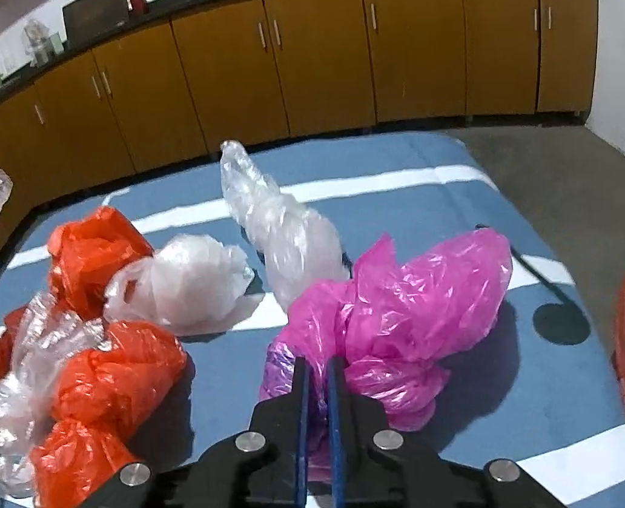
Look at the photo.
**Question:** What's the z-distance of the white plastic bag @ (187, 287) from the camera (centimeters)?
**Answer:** It's about 20.4 cm away.

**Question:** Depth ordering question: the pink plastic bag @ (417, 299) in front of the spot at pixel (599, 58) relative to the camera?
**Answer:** yep

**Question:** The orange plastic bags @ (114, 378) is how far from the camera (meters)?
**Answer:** About 0.142 m.

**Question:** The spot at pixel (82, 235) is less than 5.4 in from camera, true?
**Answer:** nope

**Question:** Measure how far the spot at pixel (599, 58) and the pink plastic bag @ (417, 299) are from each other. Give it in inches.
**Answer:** Straight line: 78.7 in.

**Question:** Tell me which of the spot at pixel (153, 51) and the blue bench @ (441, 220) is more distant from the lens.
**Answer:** The spot at pixel (153, 51) is further.

